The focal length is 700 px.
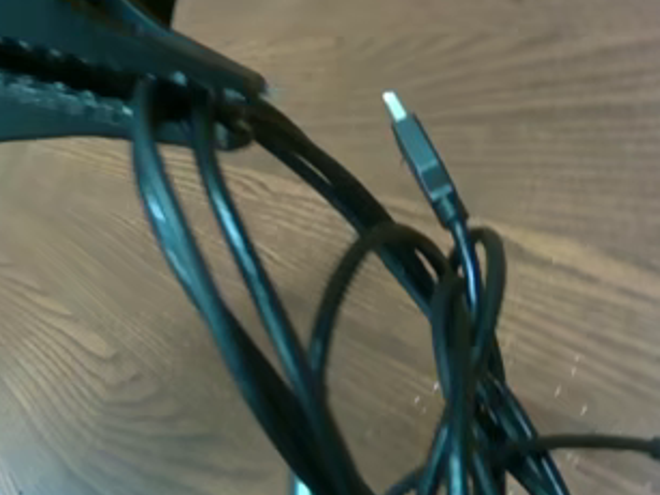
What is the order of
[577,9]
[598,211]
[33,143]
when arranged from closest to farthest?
1. [598,211]
2. [577,9]
3. [33,143]

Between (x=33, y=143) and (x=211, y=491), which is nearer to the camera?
(x=211, y=491)

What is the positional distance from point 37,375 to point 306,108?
294 mm

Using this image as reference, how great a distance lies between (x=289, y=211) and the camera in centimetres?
45.3

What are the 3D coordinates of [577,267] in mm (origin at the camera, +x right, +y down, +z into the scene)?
(104, 9, 313)

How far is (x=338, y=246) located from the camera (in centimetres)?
40.7

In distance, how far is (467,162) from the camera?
386 millimetres

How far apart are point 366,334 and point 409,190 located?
0.09m

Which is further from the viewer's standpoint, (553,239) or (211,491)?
(211,491)

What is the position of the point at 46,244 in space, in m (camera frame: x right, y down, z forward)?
(-0.277, -0.004, 0.653)

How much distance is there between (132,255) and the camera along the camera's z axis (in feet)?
1.78

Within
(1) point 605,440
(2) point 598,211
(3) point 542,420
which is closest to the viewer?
(1) point 605,440

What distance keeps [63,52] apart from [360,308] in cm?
25.3

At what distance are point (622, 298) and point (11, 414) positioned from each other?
443 mm

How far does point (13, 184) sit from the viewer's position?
80.3 cm

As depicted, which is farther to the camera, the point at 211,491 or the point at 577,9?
the point at 577,9

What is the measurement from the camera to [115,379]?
462 millimetres

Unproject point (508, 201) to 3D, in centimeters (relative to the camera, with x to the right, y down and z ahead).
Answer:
(8.5, -2.2, 35.5)

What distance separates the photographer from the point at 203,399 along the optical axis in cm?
40.0

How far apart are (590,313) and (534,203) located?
68 mm

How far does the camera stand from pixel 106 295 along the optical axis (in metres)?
0.53

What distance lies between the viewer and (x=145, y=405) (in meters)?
0.43

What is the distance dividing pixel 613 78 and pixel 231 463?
0.27m
